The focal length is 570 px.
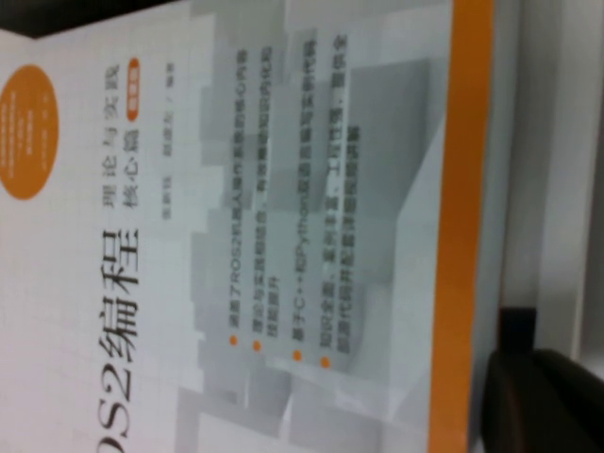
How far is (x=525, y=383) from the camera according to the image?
9.9 centimetres

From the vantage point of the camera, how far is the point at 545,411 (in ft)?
0.296

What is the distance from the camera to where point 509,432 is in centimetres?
9.7

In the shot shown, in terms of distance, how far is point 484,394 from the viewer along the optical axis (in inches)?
4.67

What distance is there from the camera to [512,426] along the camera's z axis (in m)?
0.094
